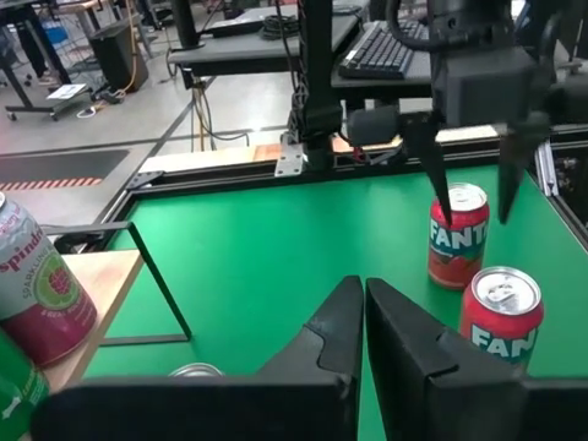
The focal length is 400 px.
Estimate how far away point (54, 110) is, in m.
3.561
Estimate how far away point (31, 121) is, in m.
3.638
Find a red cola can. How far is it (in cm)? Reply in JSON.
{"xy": [458, 239], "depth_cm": 44.1}
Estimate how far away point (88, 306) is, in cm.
30.9
